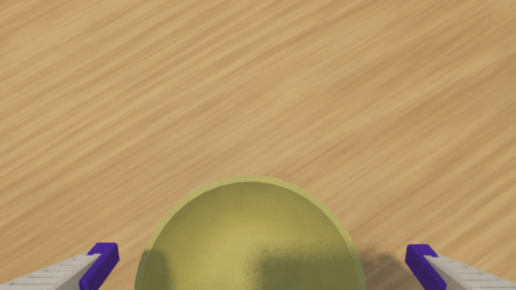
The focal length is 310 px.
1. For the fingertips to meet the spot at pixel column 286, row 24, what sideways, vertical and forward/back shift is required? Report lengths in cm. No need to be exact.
right by 2, up by 9 and forward by 11
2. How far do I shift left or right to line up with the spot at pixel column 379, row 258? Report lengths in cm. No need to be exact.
right by 6
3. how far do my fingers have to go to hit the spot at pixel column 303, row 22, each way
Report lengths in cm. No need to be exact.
right by 3, up by 9 and forward by 11
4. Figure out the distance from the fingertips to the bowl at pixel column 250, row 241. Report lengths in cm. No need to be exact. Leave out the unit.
5
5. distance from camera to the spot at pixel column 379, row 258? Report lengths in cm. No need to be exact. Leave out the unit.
16
